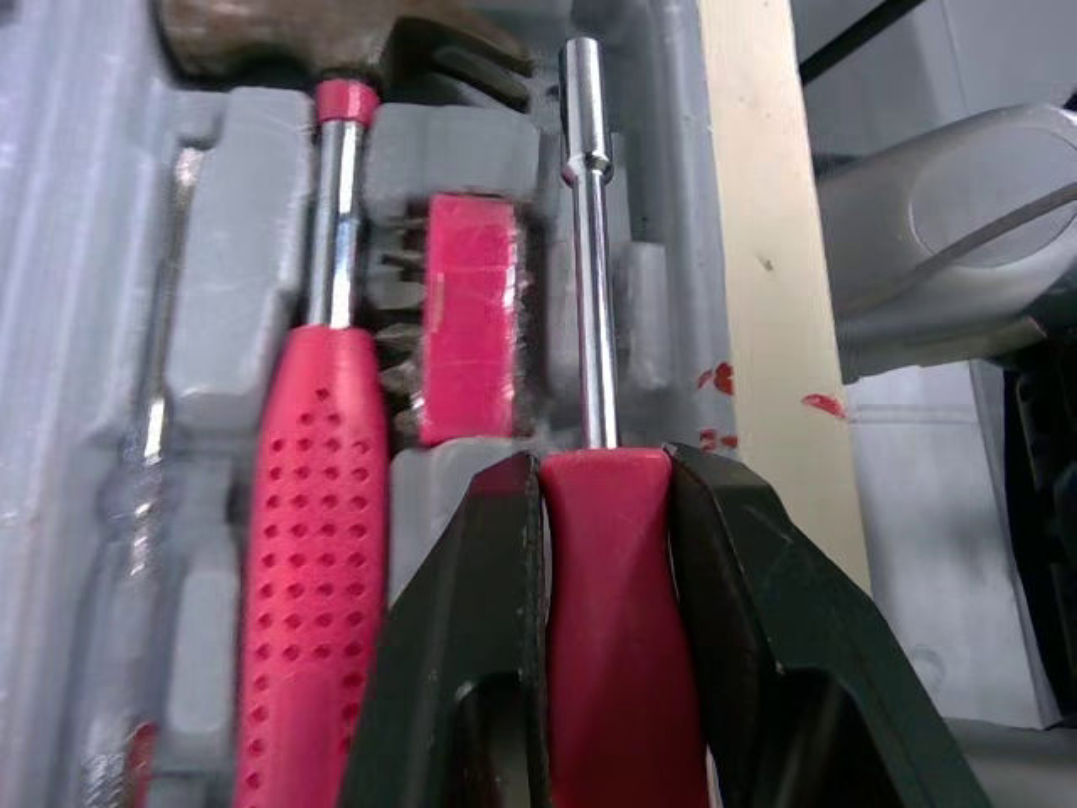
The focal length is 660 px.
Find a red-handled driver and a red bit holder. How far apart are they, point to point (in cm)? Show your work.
Red-handled driver: pixel (588, 337), depth ≈ 10.8 cm
Red bit holder: pixel (466, 312), depth ≈ 11.8 cm
Gap in the image plane ≈ 2.2 cm
Depth gap = 11.8 − 10.8 = 1.0 cm
Total distance = √(gap in the image plane² + depth gap²) = √(2.2² + 1.0²) = 2.4 cm
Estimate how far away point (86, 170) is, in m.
0.116
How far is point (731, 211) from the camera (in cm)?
13.3
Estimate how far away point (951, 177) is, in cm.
24.9
